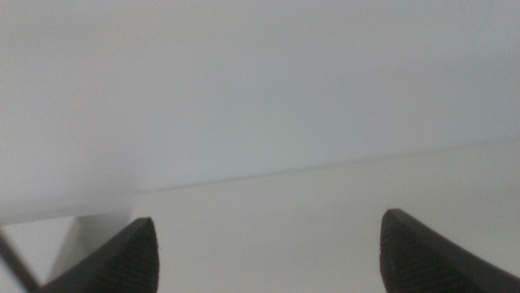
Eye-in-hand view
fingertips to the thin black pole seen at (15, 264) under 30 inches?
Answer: Yep.
